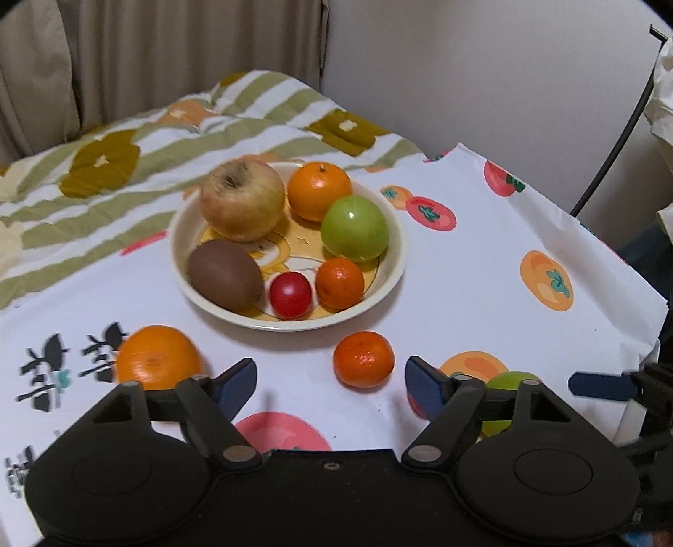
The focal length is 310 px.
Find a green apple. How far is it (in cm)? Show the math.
Pixel: (354, 229)
Edge pixels: (325, 215), (387, 244)
Apparent size = √((387 − 325)² + (244 − 215)²) = 68 px
Real size ≈ 5.5 cm
Distance from the camera = focal length × real size / apparent size = 310 × 5.5 / 68 = 25.1 cm
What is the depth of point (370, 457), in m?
0.063
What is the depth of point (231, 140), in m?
0.681
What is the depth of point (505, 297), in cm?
27.7
